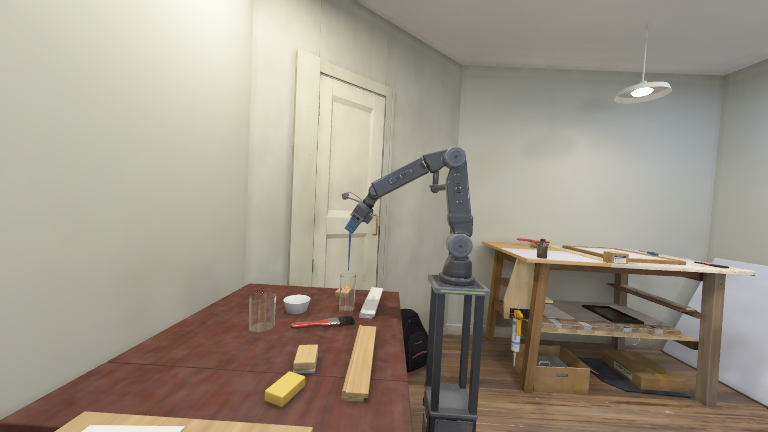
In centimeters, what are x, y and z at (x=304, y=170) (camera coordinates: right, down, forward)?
(-46.4, -26.6, 159.5)

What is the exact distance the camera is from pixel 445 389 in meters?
1.092

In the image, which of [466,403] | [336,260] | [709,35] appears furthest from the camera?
[709,35]

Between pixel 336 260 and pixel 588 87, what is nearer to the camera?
pixel 336 260

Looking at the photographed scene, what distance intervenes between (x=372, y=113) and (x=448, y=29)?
0.869 m

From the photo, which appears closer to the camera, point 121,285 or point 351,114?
point 121,285

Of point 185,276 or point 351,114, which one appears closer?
point 185,276

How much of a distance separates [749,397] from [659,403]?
0.708 meters

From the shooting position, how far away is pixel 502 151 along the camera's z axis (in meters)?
2.520

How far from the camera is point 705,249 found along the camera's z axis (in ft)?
8.234

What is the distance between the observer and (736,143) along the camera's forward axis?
2340mm

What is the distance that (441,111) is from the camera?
7.736 ft

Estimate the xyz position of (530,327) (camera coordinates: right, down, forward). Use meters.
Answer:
(0.955, 0.727, 1.782)

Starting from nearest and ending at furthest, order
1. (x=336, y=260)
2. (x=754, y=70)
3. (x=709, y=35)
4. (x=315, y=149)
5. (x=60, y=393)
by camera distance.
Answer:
(x=60, y=393)
(x=315, y=149)
(x=336, y=260)
(x=709, y=35)
(x=754, y=70)

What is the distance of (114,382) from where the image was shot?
2.077ft

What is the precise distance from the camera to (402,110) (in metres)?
2.081

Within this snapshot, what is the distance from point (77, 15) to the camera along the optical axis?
2.107ft

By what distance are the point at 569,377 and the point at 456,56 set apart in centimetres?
258.2

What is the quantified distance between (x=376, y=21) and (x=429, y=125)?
0.827 m

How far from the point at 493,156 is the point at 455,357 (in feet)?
5.805

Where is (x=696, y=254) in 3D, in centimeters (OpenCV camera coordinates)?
(287.5, 35.4, 251.3)

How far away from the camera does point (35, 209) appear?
1.917 feet

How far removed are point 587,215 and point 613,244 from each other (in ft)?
1.189
